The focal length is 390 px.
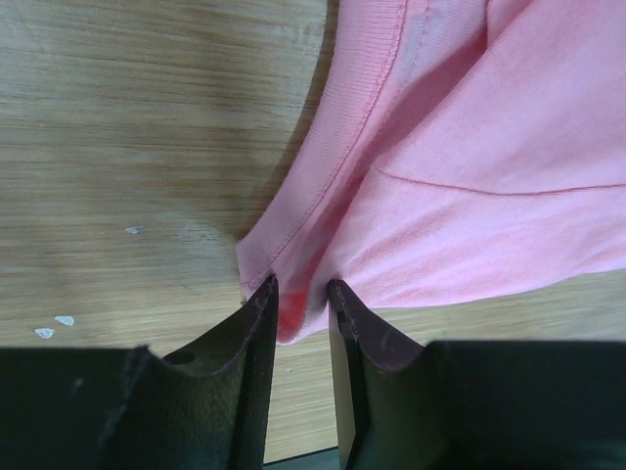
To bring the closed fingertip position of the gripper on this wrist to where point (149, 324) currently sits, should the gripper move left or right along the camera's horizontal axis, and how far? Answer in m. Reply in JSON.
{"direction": "left", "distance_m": 0.063}

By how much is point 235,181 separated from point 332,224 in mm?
36

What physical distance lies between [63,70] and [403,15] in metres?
0.08

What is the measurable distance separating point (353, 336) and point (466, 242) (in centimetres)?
8.6

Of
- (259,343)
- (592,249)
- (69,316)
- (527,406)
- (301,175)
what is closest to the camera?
(527,406)

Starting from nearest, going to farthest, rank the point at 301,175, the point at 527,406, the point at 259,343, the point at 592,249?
the point at 527,406 < the point at 259,343 < the point at 301,175 < the point at 592,249

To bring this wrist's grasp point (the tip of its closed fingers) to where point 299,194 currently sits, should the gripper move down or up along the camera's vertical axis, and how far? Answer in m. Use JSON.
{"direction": "up", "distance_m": 0.032}

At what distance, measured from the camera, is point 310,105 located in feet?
0.34

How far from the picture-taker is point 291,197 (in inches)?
4.77

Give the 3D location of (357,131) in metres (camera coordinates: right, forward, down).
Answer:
(0.012, 0.108, -0.030)

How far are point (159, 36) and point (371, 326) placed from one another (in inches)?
3.19

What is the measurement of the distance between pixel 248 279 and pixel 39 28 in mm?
94

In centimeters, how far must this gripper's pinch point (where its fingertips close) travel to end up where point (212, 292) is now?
3.6

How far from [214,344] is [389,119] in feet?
0.25

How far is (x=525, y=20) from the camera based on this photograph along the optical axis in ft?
0.31

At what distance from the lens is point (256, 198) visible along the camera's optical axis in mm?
122

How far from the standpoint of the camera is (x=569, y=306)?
0.27 m

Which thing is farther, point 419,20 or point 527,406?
point 419,20

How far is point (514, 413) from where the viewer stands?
0.03 meters

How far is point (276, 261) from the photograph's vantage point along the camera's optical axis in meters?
0.14

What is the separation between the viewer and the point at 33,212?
104 millimetres

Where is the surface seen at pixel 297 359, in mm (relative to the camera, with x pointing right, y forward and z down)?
(-9, 214, 68)

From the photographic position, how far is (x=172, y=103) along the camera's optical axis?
9.3cm

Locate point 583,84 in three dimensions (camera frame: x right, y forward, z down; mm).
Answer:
(79, 112, -45)

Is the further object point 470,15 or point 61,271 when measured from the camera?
point 61,271

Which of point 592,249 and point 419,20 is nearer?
point 419,20

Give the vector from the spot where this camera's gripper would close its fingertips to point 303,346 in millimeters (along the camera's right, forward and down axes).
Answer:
(-2, 54, 39)
